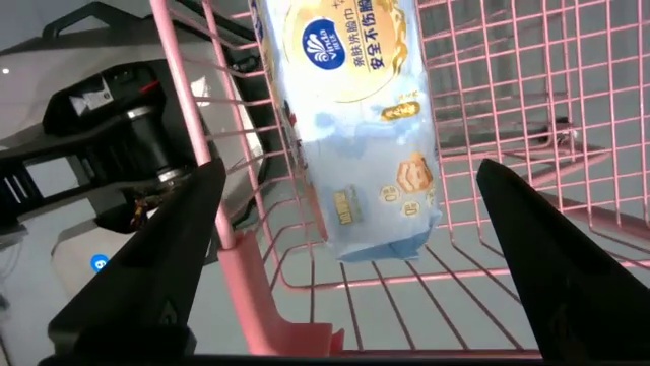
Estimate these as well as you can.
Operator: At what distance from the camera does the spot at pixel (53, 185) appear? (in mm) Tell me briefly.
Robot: Around 824mm.
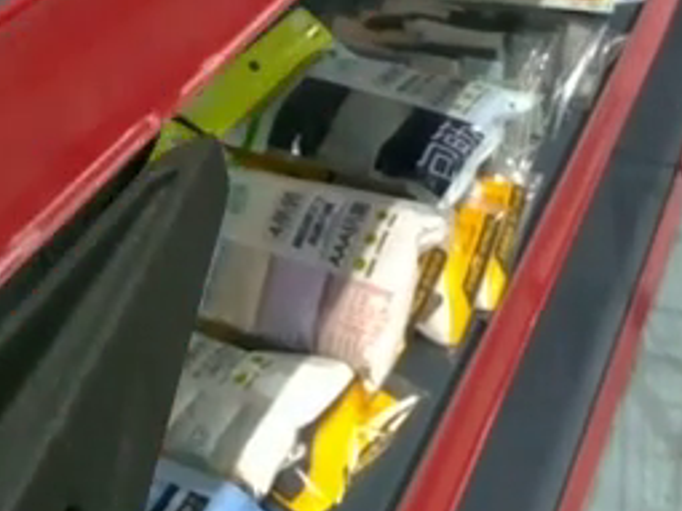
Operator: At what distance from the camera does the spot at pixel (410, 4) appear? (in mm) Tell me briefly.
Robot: Around 848mm.
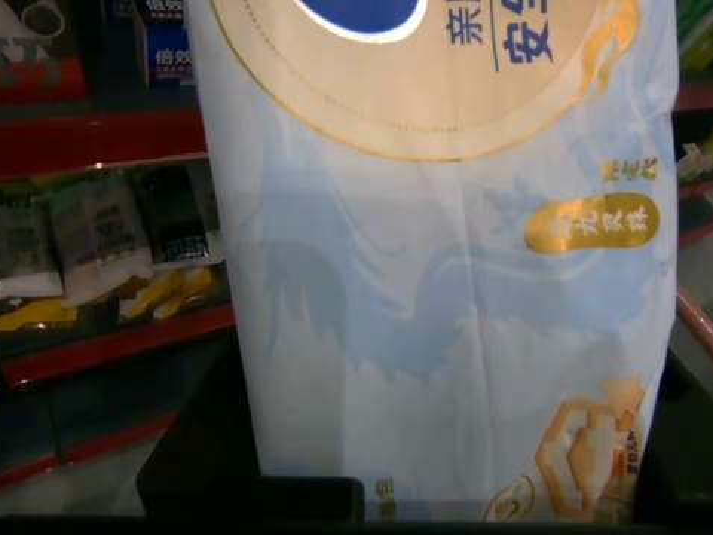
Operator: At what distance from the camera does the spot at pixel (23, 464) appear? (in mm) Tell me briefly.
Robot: Around 911mm.
